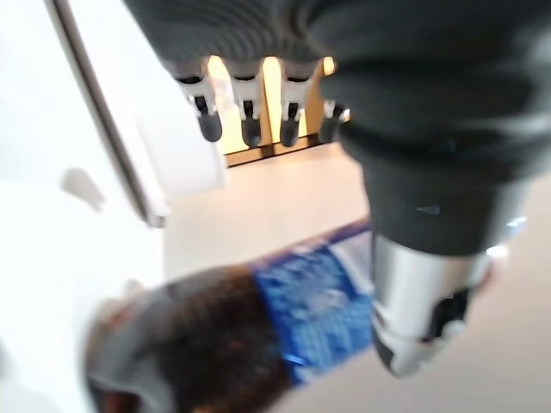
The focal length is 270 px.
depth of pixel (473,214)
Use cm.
Around 6.1 centimetres.

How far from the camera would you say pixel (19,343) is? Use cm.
The camera is 8.4 centimetres from pixel (19,343).

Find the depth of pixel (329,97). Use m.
It's roughly 0.067 metres from the lens.

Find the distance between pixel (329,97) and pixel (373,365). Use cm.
Roughly 28.2 centimetres.

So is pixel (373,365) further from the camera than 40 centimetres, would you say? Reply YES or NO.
NO

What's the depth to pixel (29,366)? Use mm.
Roughly 85 millimetres from the viewpoint.

